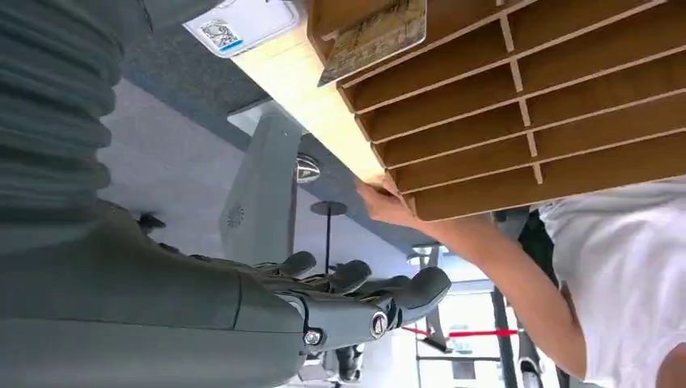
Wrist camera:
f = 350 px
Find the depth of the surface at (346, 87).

I'd say 0.229m.

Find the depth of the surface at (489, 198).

I'd say 0.274m.

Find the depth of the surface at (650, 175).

I'd say 0.225m.

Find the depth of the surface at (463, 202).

I'd say 0.283m.

